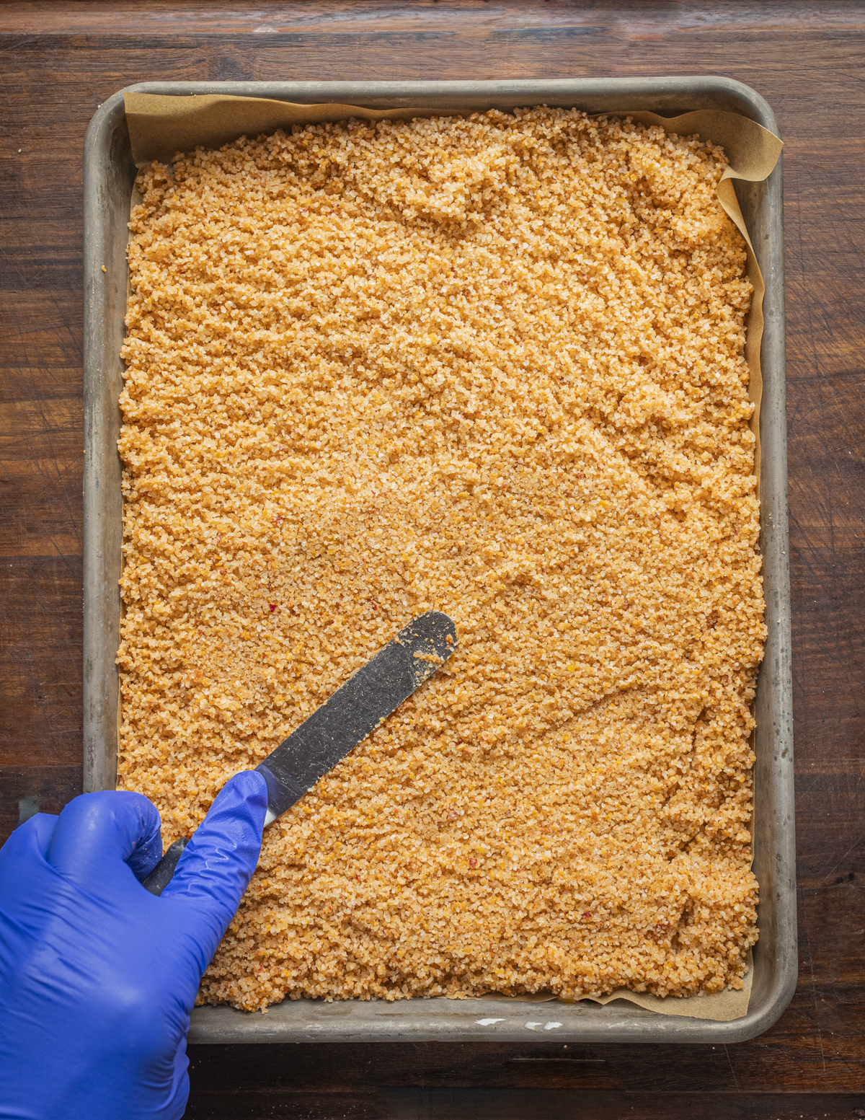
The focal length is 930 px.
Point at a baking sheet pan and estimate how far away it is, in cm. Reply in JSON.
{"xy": [775, 569], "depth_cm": 43.7}
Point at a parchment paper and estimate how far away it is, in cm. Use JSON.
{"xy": [714, 127], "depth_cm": 44.7}
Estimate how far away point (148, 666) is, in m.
0.451
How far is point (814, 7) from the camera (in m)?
0.486
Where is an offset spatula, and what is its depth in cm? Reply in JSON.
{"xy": [342, 720], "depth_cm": 44.6}
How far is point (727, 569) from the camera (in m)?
0.447
